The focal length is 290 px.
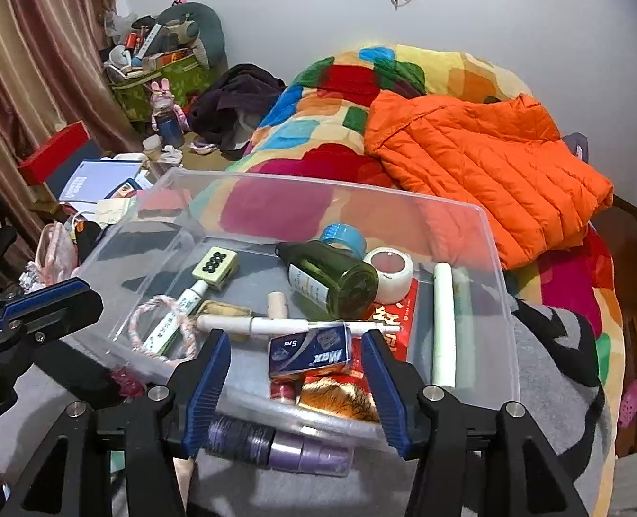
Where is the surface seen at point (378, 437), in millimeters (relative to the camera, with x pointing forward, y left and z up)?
(94, -24, -67)

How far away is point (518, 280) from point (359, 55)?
67.4 centimetres

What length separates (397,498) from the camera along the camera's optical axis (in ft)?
0.40

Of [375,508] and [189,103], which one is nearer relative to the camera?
[375,508]

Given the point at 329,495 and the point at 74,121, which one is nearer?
the point at 329,495

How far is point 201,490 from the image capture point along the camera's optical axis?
0.12m

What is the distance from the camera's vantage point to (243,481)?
13.0 centimetres

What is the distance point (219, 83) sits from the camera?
831 millimetres

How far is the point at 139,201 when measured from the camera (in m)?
0.19

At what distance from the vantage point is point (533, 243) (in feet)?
1.06

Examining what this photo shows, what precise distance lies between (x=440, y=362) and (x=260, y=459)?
4.90 inches

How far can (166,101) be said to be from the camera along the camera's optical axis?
2.886 ft

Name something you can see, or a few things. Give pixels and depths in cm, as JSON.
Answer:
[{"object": "purple bottle", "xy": [299, 451], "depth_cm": 12.9}]

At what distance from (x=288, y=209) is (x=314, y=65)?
26.14 inches

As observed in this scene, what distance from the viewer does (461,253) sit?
21.4 centimetres

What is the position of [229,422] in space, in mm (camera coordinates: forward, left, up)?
(137, 47, -90)

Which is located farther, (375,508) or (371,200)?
(371,200)

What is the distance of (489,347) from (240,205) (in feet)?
0.69
